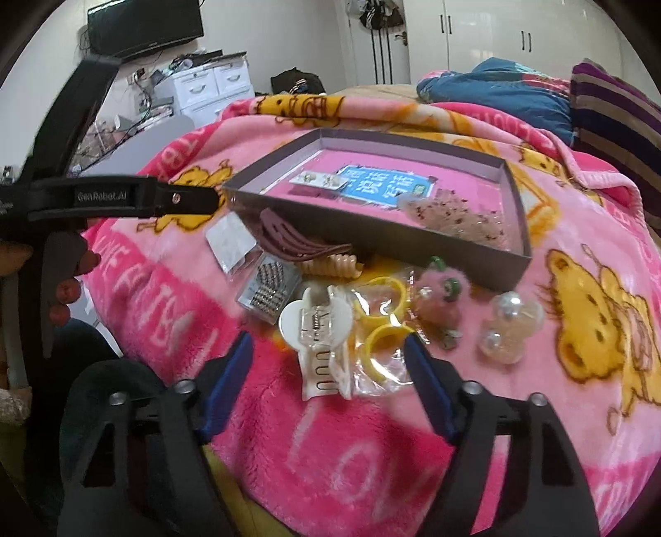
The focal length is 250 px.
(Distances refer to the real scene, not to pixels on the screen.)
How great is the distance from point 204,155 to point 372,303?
0.47 m

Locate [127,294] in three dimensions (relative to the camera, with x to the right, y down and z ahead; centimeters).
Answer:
(-22.7, 2.5, 21.8)

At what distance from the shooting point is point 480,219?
0.17m

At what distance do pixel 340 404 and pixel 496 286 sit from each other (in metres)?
0.15

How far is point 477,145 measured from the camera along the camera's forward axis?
37.7 cm

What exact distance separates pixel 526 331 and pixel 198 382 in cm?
16.9

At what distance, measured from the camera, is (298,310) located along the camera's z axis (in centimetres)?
14.3

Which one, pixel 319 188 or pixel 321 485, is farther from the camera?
pixel 319 188

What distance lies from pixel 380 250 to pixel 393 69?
3313 mm

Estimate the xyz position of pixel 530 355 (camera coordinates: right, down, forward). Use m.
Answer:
(0.141, 0.058, 0.129)

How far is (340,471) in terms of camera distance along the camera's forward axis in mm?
113

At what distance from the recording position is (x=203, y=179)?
0.38m

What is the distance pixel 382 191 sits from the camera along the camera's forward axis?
0.909 ft

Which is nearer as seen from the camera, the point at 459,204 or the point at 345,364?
the point at 345,364

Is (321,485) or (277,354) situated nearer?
(321,485)

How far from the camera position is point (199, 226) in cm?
27.3

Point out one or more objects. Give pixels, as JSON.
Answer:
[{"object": "pink teddy-bear fleece blanket", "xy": [578, 231]}]

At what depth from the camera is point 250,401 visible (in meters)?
0.14
